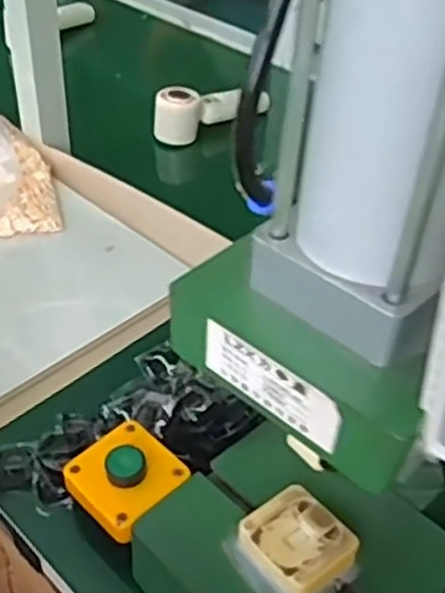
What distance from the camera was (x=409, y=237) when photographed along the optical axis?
0.905ft

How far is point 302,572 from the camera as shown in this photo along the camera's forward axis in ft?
1.455

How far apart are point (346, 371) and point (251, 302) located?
5.1cm

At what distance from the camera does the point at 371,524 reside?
19.16 inches

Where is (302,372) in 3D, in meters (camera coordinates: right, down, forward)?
(0.031, 0.030, 0.299)

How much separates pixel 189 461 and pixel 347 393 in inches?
10.11

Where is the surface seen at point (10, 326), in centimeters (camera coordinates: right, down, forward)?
(-19.7, 2.8, 68.8)

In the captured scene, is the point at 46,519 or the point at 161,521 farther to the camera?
the point at 46,519

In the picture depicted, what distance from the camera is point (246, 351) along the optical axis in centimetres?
31.5

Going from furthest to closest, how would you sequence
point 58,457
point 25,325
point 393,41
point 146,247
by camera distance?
point 146,247 > point 25,325 > point 58,457 > point 393,41

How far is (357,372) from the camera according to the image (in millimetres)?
299

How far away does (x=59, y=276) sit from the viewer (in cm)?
73.5

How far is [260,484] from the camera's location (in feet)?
1.705

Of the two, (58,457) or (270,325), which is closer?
(270,325)

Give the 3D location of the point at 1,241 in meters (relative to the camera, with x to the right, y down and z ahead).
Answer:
(-0.230, -0.057, 0.773)

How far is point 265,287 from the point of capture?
32.3cm

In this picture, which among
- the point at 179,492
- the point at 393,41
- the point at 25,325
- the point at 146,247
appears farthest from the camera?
the point at 146,247

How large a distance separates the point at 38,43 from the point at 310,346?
0.609 meters

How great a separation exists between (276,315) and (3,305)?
17.76 inches

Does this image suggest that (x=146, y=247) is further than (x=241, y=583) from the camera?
Yes

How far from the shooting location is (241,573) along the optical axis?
462 millimetres

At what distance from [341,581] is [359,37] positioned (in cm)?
33.3

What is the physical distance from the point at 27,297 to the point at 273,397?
0.450m
